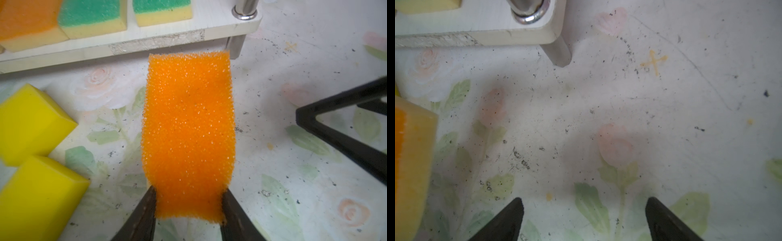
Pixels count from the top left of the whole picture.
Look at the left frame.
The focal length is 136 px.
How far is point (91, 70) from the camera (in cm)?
23.2
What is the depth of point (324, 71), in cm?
21.0
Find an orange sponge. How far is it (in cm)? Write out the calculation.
Position in the image: (189, 129)
Endpoints: (141, 140), (235, 137)
Span in the image = √((235 − 141)² + (140 − 137)²) = 94 px
Real span ≈ 6.8 cm
Distance from the camera = focal length × real span / span in the image = 136 × 6.8 / 94 = 9.8 cm
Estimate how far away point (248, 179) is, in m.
0.16
